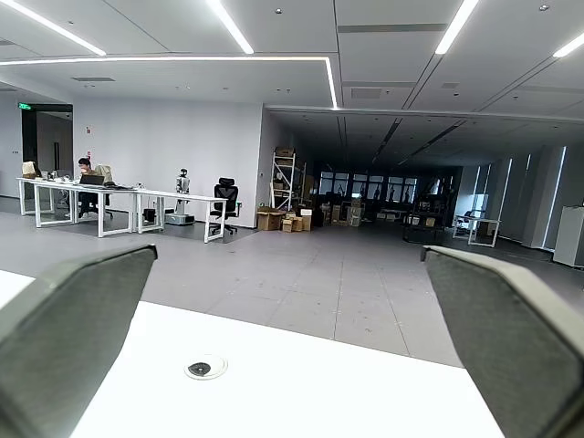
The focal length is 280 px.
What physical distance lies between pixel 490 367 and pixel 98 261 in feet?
0.315

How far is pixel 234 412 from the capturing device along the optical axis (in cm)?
31.1

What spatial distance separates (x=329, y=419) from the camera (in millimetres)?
314

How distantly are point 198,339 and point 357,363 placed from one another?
9.86 inches

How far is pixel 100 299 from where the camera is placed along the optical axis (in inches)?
2.65

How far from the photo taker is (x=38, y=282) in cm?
5.5

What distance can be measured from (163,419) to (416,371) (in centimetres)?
34.1

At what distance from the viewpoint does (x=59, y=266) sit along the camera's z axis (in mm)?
60

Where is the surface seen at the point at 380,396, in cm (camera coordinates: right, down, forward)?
(11.4, 20.8, 35.6)

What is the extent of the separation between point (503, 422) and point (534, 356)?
0.020m

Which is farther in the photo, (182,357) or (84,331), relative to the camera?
(182,357)

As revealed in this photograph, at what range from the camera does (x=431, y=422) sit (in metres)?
0.321

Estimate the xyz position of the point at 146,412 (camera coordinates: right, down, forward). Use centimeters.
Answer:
(-15.7, 19.4, 30.0)

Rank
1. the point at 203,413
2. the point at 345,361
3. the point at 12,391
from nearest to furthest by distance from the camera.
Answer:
the point at 12,391
the point at 203,413
the point at 345,361

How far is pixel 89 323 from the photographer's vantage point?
0.206 feet

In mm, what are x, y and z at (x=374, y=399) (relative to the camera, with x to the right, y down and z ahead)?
(105, 208, 350)

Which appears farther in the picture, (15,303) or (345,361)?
(345,361)

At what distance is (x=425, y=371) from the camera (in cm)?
41.1

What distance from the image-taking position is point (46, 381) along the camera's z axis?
0.166ft

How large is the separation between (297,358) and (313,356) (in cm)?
2.5

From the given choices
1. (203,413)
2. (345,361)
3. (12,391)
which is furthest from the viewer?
(345,361)
